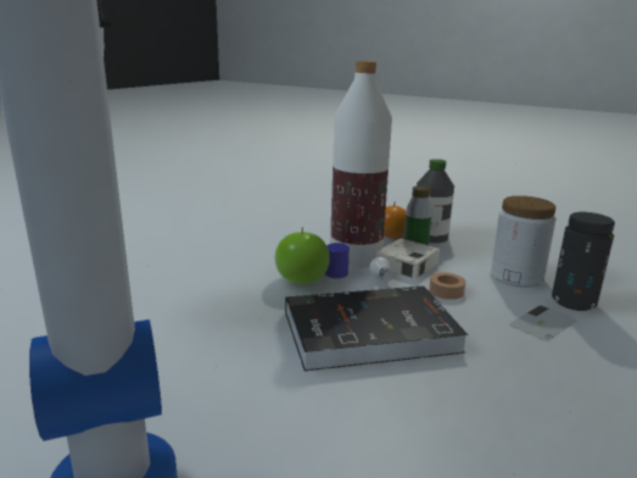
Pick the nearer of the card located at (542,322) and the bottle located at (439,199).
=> the card
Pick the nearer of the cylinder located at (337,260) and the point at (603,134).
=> the cylinder located at (337,260)
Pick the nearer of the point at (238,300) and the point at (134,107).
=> the point at (238,300)
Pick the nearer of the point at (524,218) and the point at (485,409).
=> the point at (485,409)
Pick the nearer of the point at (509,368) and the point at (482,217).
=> the point at (509,368)
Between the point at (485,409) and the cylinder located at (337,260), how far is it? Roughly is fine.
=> 335 mm
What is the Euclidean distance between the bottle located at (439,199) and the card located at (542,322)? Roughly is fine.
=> 309 mm
